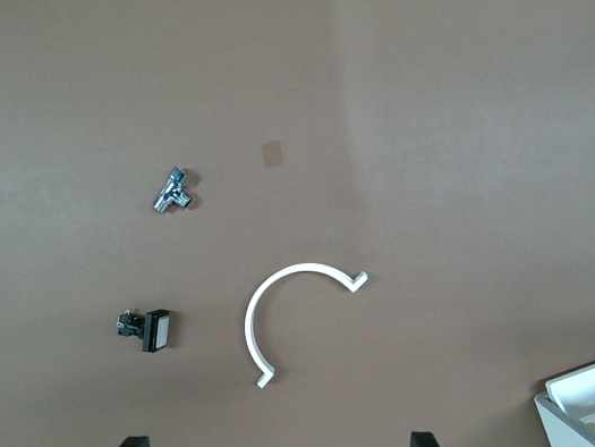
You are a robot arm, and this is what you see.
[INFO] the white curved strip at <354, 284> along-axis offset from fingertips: 39 centimetres
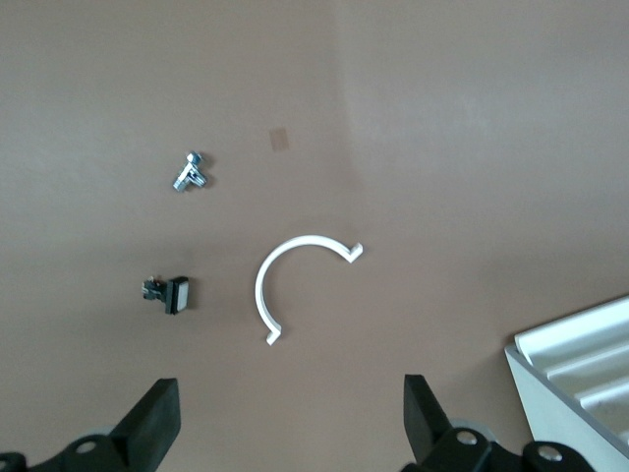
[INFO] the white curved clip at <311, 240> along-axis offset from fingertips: 39 centimetres
